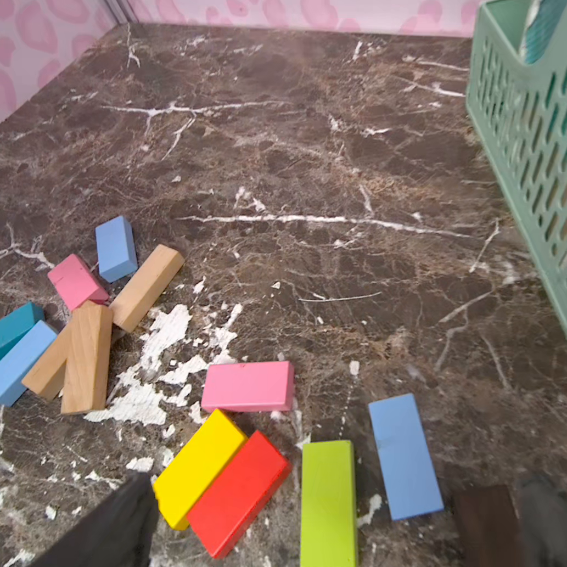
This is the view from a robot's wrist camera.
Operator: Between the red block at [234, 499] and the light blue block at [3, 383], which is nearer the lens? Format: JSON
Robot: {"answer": "red block"}
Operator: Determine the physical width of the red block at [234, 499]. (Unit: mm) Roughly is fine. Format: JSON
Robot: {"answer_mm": 33}
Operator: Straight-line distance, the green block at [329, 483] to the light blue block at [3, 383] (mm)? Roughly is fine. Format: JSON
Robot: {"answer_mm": 273}
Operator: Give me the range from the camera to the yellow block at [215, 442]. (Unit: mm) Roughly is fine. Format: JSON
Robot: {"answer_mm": 239}
